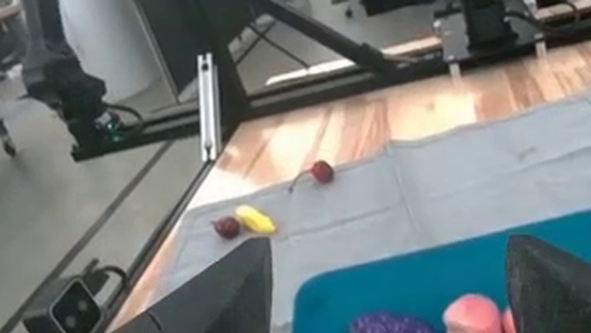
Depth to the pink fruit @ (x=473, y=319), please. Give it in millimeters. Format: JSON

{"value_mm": 302}

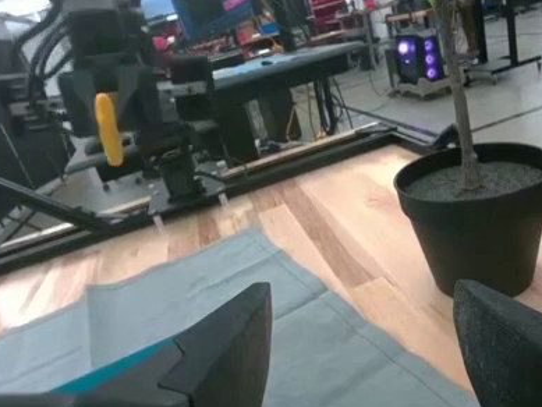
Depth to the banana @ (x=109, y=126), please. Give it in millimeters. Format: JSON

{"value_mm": 357}

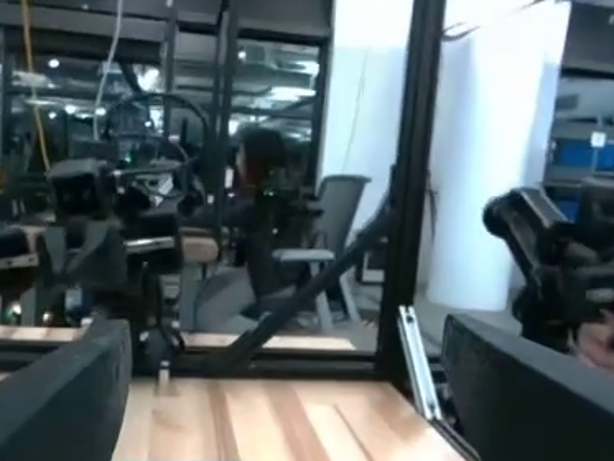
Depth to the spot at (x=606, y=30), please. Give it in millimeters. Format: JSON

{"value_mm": 4681}

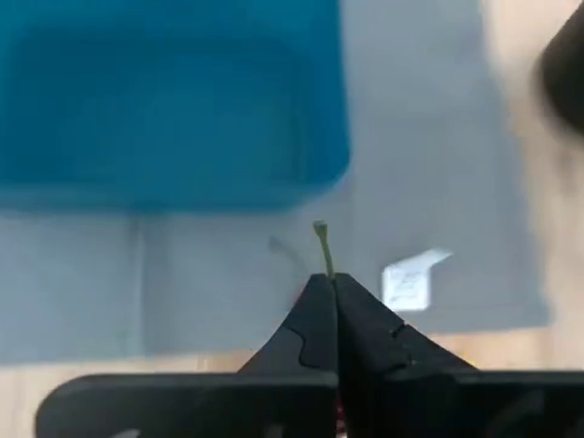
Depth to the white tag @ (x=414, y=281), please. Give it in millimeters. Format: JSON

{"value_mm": 223}

